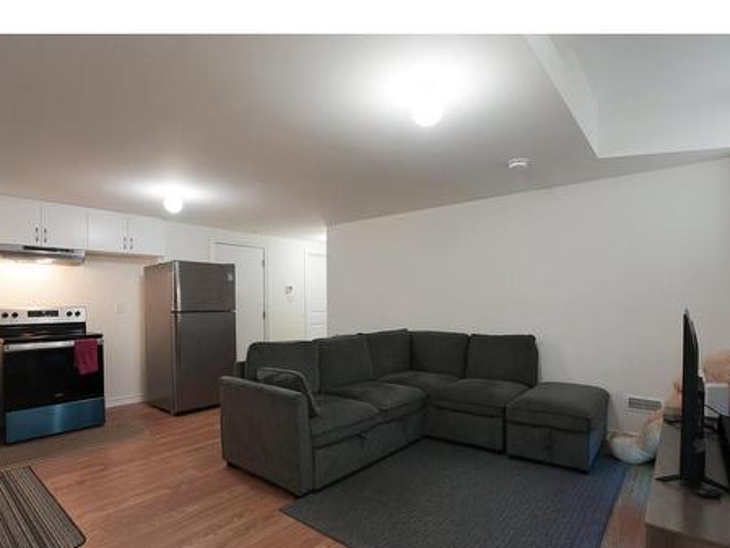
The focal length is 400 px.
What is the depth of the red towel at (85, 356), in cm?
387.7
